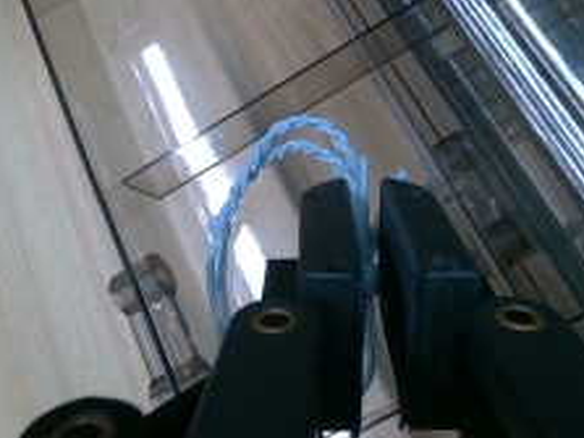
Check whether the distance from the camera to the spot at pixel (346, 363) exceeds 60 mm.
yes
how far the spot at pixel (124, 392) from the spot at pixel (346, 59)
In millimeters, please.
151
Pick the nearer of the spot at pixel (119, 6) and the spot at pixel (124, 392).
spot at pixel (124, 392)
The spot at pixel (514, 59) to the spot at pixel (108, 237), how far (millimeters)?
170
